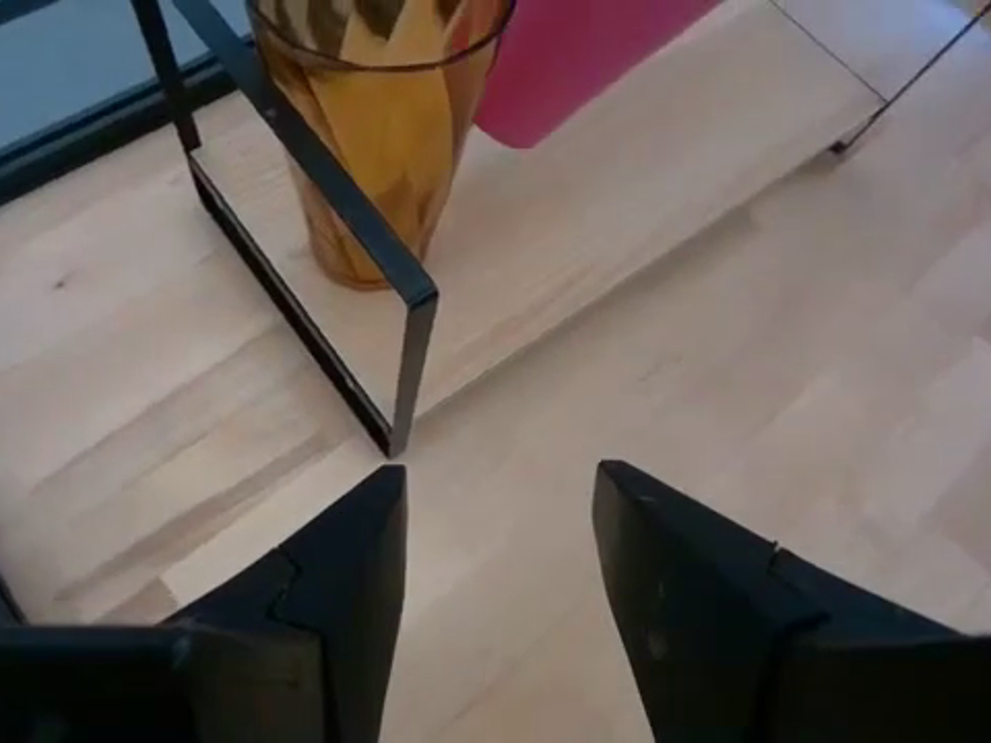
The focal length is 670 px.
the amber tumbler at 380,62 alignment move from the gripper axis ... 1 inch to the left; 3 inches up
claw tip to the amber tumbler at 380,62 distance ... 6 inches
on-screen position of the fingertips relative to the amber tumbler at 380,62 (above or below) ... below
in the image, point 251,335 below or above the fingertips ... above
